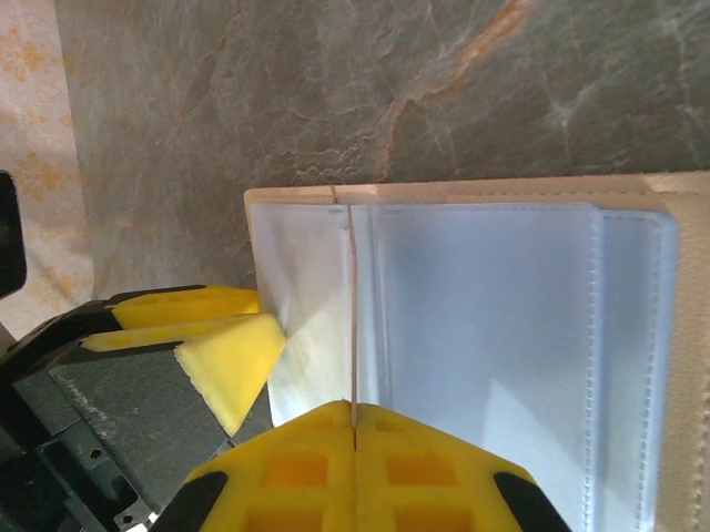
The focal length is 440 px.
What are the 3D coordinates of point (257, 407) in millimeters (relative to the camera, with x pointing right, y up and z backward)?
(-51, -72, -216)

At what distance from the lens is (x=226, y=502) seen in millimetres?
57

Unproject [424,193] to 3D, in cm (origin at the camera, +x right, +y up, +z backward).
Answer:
(1.7, 1.8, -11.3)

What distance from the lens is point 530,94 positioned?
0.091 m

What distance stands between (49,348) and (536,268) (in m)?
0.164

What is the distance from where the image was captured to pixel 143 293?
0.194 meters

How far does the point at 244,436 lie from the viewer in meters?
0.235

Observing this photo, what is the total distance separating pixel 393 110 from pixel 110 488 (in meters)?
0.151

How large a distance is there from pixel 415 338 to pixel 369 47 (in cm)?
8.4

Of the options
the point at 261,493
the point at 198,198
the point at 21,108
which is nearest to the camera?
the point at 261,493

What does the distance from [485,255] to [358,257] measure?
1.73 inches

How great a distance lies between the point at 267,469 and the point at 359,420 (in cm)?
2.0

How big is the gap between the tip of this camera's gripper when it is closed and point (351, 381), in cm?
4.8

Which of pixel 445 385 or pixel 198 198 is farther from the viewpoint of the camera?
pixel 198 198

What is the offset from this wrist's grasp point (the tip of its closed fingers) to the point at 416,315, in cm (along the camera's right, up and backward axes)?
(1.5, 2.1, -2.5)

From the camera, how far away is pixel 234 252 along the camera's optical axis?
21.2cm

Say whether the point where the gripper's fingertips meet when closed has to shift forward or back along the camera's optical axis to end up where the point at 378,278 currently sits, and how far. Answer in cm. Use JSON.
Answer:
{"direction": "forward", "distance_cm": 3.5}

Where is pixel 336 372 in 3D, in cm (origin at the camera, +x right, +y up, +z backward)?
(-0.8, -3.8, -14.8)

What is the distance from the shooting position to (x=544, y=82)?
0.292 feet

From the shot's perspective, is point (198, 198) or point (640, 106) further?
point (198, 198)

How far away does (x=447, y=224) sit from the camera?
10.7cm

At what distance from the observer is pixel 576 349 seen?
0.085 meters

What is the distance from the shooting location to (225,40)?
188mm

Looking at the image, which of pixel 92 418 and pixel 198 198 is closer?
pixel 92 418

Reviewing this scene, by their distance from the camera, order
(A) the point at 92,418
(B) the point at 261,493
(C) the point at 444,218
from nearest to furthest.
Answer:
(B) the point at 261,493, (C) the point at 444,218, (A) the point at 92,418

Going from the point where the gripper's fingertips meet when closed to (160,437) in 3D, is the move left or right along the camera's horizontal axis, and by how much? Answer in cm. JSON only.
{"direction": "left", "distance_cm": 6.2}
